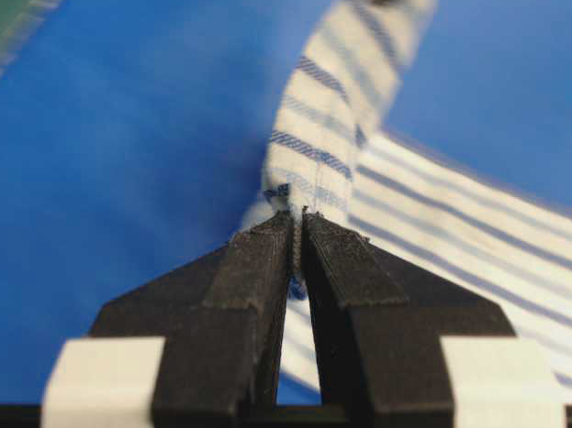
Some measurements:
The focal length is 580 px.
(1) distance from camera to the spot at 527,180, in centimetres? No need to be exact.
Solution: about 31cm
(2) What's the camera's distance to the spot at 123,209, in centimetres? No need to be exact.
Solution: about 29cm
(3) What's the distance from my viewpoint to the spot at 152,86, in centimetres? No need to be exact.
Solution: about 32cm
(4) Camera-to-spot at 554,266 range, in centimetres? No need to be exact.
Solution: about 29cm
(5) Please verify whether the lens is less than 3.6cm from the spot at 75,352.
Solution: no
